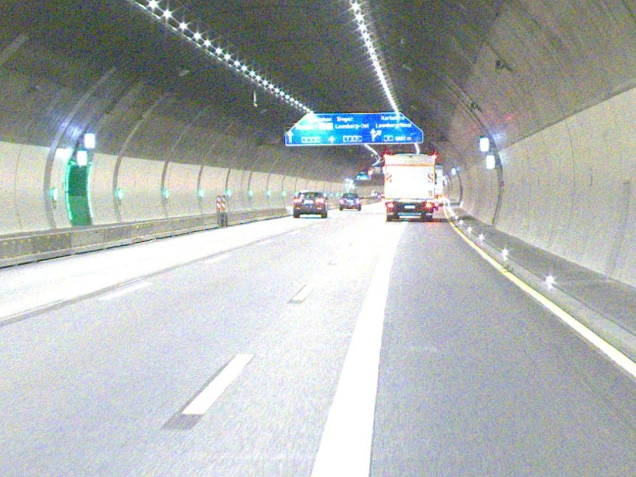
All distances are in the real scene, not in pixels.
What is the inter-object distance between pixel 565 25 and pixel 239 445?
33.0 meters

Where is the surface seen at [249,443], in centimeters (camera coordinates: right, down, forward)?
(-41, 123, 1497)

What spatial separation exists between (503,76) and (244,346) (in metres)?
51.9

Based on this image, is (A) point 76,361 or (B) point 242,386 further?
(A) point 76,361

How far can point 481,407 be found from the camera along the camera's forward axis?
17.5 m

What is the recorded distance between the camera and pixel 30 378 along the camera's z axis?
20007mm

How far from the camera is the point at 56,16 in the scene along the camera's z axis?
69669 millimetres

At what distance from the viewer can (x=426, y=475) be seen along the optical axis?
43.6 ft

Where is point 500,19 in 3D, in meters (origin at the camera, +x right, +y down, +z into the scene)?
(4.35, -5.18, 58.82)

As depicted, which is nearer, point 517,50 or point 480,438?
point 480,438

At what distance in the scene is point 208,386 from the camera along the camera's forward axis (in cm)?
1923

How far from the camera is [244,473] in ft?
43.8

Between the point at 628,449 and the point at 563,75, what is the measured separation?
135ft

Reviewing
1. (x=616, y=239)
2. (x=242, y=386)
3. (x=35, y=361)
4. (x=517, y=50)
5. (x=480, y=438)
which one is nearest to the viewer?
(x=480, y=438)

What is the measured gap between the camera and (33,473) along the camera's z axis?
43.6 ft

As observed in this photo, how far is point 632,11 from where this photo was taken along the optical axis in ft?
117

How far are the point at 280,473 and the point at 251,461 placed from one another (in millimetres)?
567

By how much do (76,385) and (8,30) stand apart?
157 feet

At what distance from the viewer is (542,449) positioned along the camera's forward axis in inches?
577

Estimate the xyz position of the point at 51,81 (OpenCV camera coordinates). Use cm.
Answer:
(-834, -489, 7791)

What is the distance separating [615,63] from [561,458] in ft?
92.6

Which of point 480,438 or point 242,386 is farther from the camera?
point 242,386

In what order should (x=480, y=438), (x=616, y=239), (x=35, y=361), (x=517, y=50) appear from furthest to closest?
(x=517, y=50)
(x=616, y=239)
(x=35, y=361)
(x=480, y=438)
